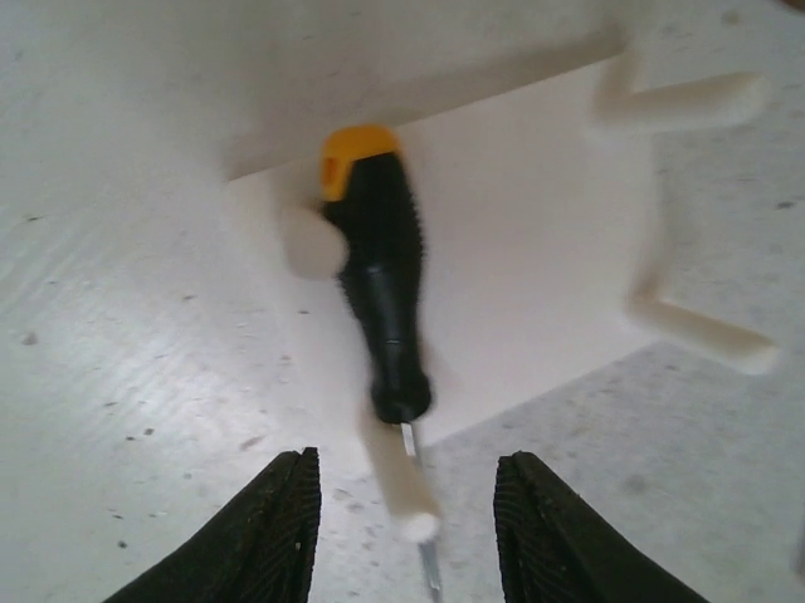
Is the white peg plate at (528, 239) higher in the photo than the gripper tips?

Yes.

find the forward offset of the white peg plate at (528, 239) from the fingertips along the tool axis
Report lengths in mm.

Around 115 millimetres forward.

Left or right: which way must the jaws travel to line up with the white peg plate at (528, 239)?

Right, I think.

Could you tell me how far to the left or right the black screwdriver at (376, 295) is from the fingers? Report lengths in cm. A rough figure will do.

Estimate: 1 centimetre left.

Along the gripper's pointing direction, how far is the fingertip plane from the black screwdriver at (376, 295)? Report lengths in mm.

63 millimetres ahead.

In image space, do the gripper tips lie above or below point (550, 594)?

The gripper tips appear above point (550, 594) in the image.

